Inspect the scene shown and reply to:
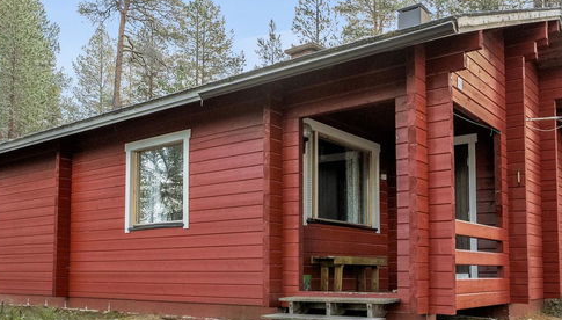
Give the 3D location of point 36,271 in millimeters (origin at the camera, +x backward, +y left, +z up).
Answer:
(-9940, 3963, -1811)

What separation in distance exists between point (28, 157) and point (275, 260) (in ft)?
19.3

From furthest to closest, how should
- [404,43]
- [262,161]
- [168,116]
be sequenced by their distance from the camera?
[168,116] → [262,161] → [404,43]

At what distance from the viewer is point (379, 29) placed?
2034 cm

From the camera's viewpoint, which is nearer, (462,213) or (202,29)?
(462,213)

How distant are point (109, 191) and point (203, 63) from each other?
15121 millimetres

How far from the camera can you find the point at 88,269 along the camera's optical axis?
923cm

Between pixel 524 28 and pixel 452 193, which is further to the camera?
pixel 524 28

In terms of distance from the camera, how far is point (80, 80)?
90.0ft

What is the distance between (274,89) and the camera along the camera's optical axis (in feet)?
22.4

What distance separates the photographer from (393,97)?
5.97 meters

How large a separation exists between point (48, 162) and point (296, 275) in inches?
212

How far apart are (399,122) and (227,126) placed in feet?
7.82

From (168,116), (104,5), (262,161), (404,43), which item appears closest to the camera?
(404,43)

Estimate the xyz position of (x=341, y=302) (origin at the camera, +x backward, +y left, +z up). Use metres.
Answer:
(-5.77, -0.56, -1.33)

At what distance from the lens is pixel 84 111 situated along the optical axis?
27.6m

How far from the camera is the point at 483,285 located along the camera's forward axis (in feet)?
20.9

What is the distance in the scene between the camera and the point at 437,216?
5.59 m

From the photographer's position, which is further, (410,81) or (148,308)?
(148,308)

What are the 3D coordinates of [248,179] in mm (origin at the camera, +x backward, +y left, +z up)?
(-7018, 372, -218)

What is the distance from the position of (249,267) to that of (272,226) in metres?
0.57

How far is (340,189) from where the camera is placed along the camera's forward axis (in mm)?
8094

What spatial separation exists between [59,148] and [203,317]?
4003 millimetres
